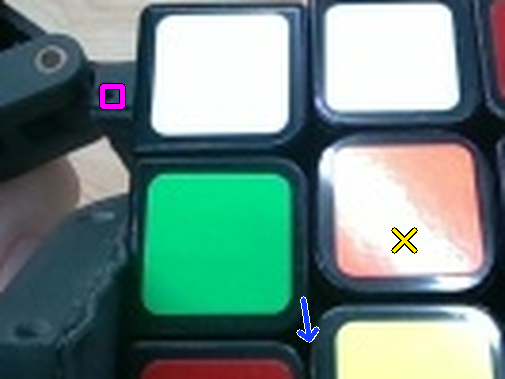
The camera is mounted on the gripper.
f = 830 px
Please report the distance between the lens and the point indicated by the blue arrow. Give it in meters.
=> 0.081 meters
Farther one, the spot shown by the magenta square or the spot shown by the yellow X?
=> the spot shown by the magenta square
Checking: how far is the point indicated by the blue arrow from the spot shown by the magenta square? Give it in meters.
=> 0.062 meters
